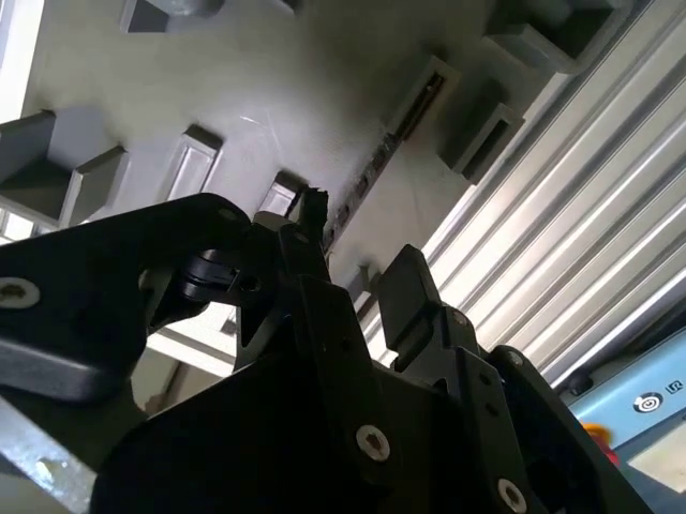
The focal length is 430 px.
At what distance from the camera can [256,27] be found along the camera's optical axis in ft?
0.600

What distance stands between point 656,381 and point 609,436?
0.050 m

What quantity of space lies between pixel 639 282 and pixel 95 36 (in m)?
0.322

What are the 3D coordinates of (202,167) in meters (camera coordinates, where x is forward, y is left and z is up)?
(0.207, 0.068, 0.043)

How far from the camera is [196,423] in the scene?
0.204ft

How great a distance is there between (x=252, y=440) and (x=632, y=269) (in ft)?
0.890

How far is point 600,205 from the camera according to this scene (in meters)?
0.235

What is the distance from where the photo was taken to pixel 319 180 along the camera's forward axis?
0.217 meters

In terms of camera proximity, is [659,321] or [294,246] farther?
[659,321]

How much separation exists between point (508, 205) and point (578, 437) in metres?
0.164

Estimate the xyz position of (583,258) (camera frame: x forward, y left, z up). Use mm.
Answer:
(252, -145, -2)

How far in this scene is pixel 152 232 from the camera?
9.1 cm

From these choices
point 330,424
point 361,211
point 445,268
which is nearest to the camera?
point 330,424

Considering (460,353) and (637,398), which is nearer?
(460,353)

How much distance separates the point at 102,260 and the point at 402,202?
168 mm

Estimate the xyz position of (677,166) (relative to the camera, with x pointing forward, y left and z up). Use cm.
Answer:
(22.5, -18.0, 4.8)

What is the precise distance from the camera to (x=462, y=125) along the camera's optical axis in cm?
20.4

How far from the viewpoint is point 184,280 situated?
99 millimetres

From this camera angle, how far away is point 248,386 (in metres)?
0.072

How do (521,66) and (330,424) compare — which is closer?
(330,424)

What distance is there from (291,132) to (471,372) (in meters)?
0.151

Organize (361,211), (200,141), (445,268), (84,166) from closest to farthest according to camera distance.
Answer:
(84,166)
(200,141)
(361,211)
(445,268)

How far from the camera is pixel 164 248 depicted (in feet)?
0.297
